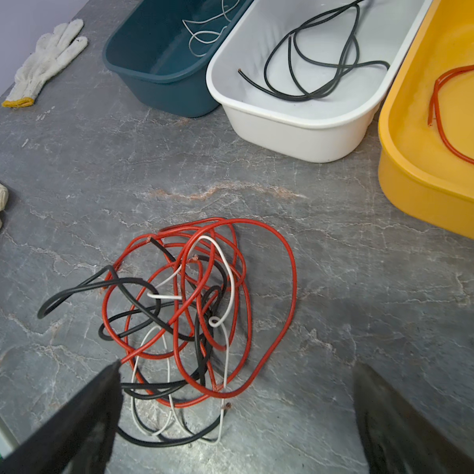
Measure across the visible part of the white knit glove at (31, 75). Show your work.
True size ≈ 21.6 cm
Edges: (3, 106), (82, 21)
Size in the image = √((82 − 3)² + (106 − 21)²) = 116 px
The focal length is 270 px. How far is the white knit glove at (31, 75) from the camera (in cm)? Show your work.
Depth = focal length × true size / size in the image = 270 × 21.6 / 116 = 50.3 cm
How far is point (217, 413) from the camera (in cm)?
20.1
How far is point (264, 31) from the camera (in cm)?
30.4
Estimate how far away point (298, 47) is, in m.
0.328
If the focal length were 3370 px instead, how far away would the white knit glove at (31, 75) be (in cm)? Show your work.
Depth = focal length × true size / size in the image = 3370 × 21.6 / 116 = 627.5 cm
